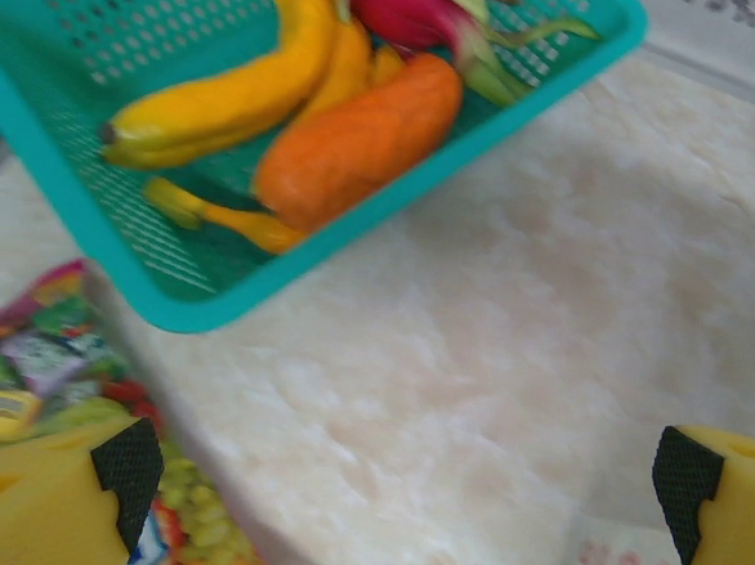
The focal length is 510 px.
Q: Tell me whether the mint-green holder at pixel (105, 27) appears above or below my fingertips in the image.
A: above
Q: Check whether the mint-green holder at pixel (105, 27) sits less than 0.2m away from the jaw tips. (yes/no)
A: no
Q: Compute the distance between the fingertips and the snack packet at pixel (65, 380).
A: about 0.246m
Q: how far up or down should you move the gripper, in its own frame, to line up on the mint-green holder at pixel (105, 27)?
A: up by 0.066m
